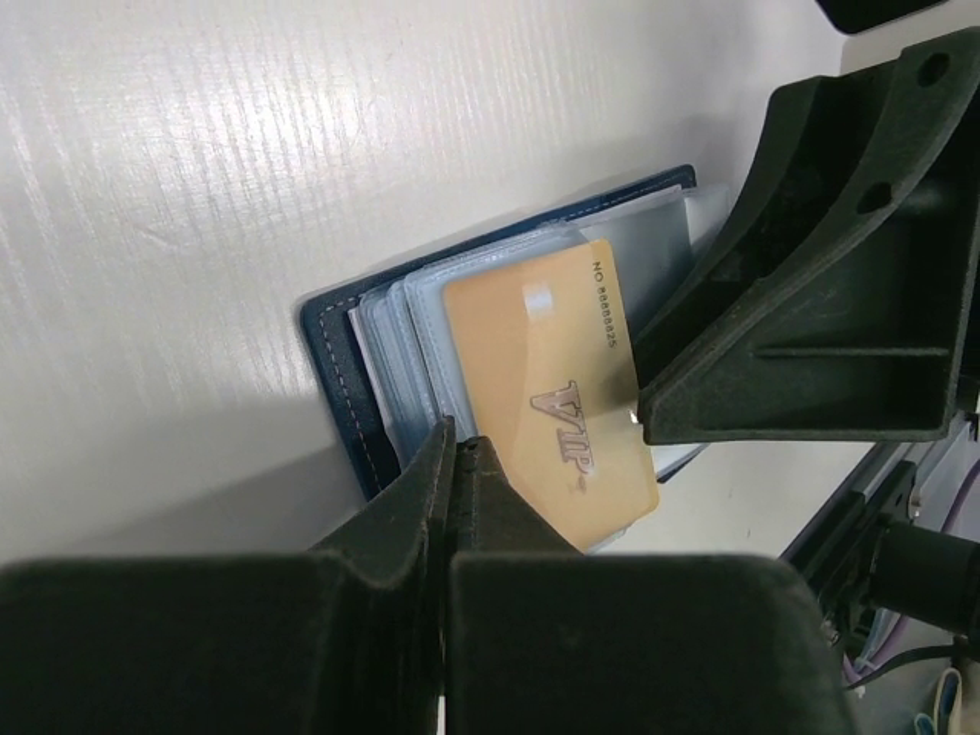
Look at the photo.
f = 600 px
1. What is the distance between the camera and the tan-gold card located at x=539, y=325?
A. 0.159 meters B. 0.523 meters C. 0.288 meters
A. 0.159 meters
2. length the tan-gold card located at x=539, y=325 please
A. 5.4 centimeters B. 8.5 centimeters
B. 8.5 centimeters
